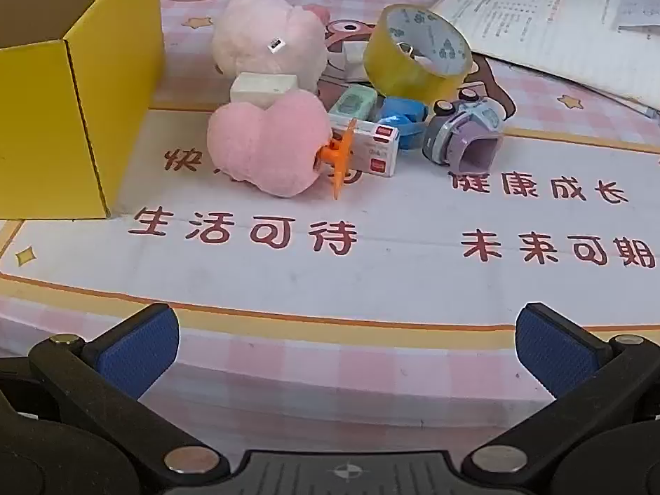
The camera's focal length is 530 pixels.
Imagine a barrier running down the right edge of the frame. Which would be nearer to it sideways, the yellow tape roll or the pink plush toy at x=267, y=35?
the yellow tape roll
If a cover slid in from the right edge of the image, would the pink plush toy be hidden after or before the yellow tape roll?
after
